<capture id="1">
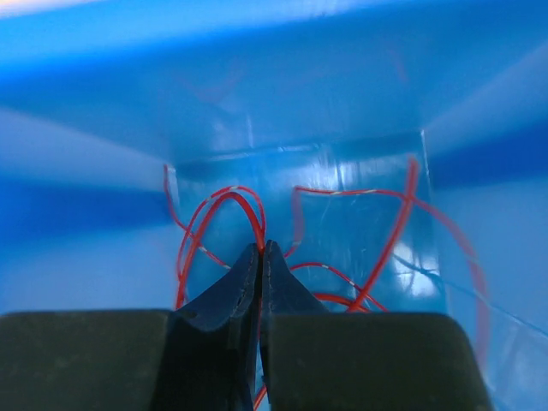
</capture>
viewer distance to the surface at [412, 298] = 16.9 centimetres
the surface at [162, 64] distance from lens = 7.8 centimetres
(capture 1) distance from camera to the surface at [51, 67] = 7.3 centimetres
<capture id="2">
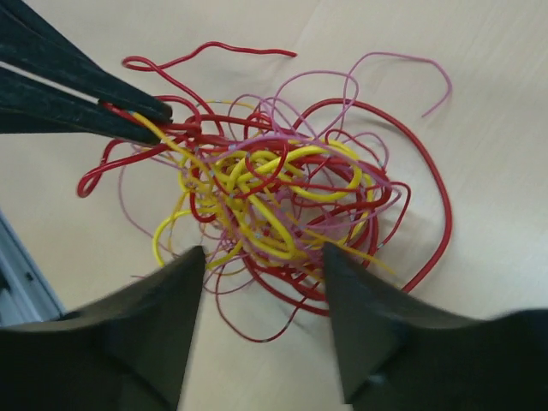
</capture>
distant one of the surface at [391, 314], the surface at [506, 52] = the surface at [506, 52]
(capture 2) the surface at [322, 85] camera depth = 21.7 centimetres
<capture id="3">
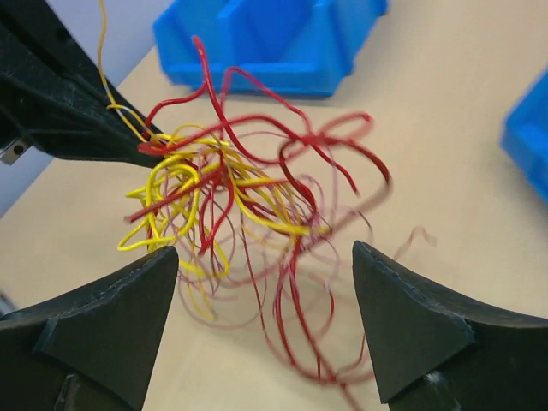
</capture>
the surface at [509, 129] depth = 26.4 centimetres
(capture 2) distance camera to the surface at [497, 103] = 16.8 centimetres
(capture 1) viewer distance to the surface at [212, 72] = 8.5 centimetres
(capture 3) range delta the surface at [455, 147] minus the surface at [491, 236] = 5.8 centimetres
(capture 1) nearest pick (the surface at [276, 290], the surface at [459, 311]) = the surface at [276, 290]
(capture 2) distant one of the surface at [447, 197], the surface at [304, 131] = the surface at [304, 131]
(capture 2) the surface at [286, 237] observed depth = 13.2 centimetres
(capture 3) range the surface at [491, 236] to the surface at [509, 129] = 8.6 centimetres
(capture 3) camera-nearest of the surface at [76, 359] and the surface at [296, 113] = the surface at [76, 359]
